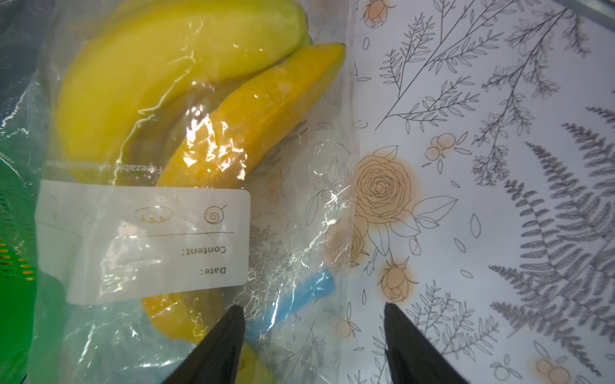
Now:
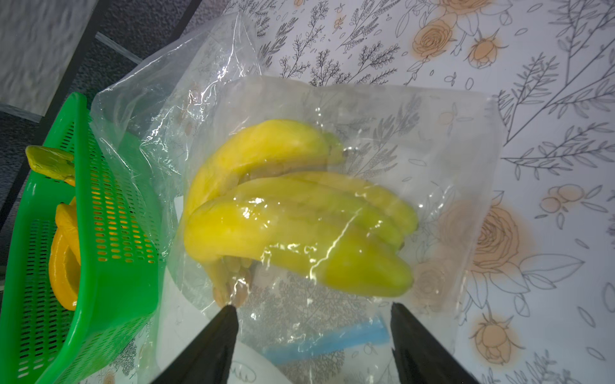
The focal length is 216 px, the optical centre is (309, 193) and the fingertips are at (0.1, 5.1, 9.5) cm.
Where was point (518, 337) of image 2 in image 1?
[413, 275]
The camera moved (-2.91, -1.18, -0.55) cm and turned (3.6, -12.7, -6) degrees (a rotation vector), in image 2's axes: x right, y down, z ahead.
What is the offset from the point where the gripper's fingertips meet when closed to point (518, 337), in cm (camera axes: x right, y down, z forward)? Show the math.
Match in image 1: (413, 275)
Lens distortion: small
Without the rotation = (413, 275) rotated by (-3.6, 12.7, 6) degrees = (472, 320)
Shift in x = 472 - 518 = -46 px
Pixels from centre = 472 - 309 = 163 px
Depth = (focal length · move right - pixels from centre · move ahead) / shift = (216 · (-2.91) - 163 · (-0.55)) / (-46) = (-628.56 - (-89.65)) / (-46) = -538.91 / (-46) = 11.7 cm
Right of the camera ≈ 11.3 cm
Down from the camera ≈ 7.3 cm
Offset = (right, down, depth) - fingertips = (11.3, 7.3, 11.7) - (0.1, 5.1, 9.5) = (11.2, 2.2, 2.2) cm
If I closed now, would that point be between the fingertips? no
